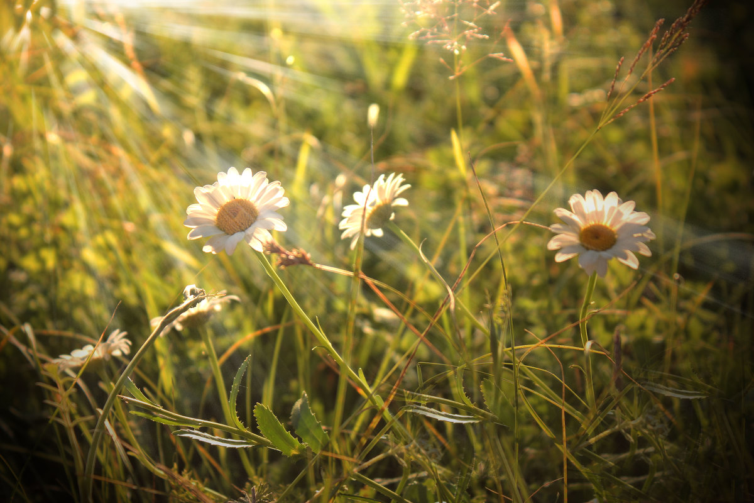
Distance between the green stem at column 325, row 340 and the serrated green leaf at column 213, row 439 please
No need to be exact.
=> 6 centimetres.
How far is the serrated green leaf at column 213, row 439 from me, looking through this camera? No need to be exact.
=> 24 centimetres.
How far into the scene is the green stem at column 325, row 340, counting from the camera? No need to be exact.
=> 24 centimetres.
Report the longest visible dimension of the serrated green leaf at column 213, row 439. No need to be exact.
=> 4 centimetres.
